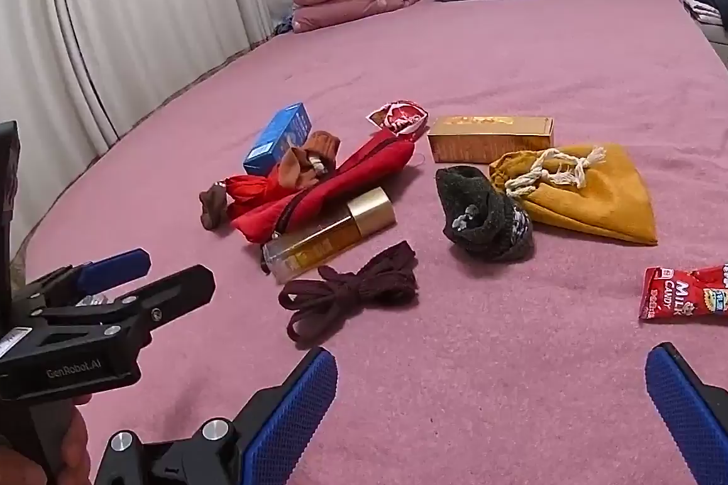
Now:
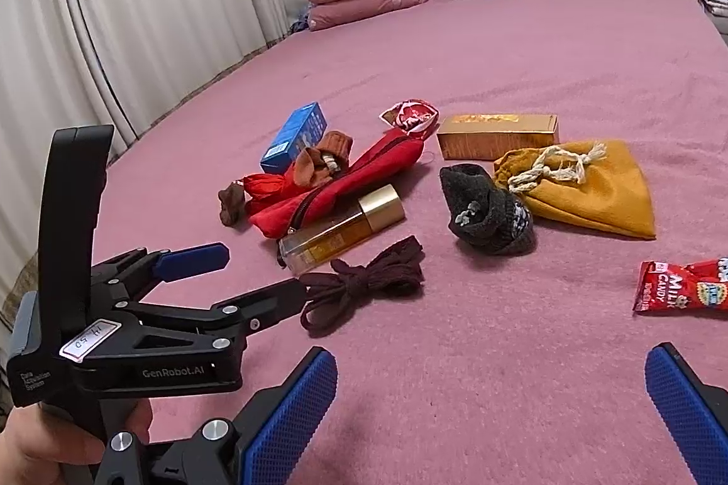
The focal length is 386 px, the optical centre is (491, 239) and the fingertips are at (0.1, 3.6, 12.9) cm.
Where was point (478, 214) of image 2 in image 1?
[476, 219]
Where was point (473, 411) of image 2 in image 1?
[477, 427]
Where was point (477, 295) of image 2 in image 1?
[476, 304]
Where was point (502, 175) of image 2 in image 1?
[499, 178]
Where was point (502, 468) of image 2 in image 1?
out of view
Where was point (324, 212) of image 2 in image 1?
[310, 216]
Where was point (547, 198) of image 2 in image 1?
[547, 203]
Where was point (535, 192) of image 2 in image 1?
[533, 196]
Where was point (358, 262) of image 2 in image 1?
[347, 268]
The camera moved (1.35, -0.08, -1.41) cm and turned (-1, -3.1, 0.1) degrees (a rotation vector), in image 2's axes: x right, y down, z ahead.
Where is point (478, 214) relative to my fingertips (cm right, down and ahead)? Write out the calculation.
Match in image 1: (476, 219)
Lens distortion: small
Corrected for the turn = (476, 219) rotated by (1, 3.1, -0.1) degrees = (497, 212)
Parallax in x = 497 − 478 = 19 px
Pixels from centre = 497 − 491 = 6 px
Depth = (focal length × move right − pixels from centre × move ahead) / parallax = (386 × 1.35 − 6 × (-1.41)) / 19 = (521.1 − (-8.46)) / 19 = 529.56 / 19 = 27.9 cm
Right of the camera = (x − centre x) × depth / focal length = (478 − 491) × 27.9 / 386 = -0.9 cm
Down from the camera = (y − centre y) × depth / focal length = (214 − 239) × 27.9 / 386 = -1.8 cm
From the fingertips = (right, down, depth) − fingertips = (-0.9, -1.8, 27.9) − (0.1, 3.6, 12.9) = (-1.0, -5.4, 15.0) cm
Would closing now pinch that exact spot? no
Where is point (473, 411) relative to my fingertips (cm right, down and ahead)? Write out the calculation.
Match in image 1: (477, 427)
Lens distortion: large, but it mostly cancels out here
Corrected for the turn = (477, 427) rotated by (1, 3.1, -0.1) degrees = (498, 419)
Parallax in x = 498 − 473 = 25 px
Pixels from centre = 498 − 491 = 7 px
Depth = (focal length × move right − pixels from centre × move ahead) / parallax = (386 × 1.35 − 7 × (-1.41)) / 25 = (521.1 − (-9.87)) / 25 = 530.97 / 25 = 21.2 cm
Right of the camera ≈ -1.1 cm
Down from the camera ≈ 10.2 cm
From the fingertips = (right, down, depth) − fingertips = (-1.1, 10.2, 21.2) − (0.1, 3.6, 12.9) = (-1.2, 6.6, 8.3) cm
Would closing now pinch that exact spot? no
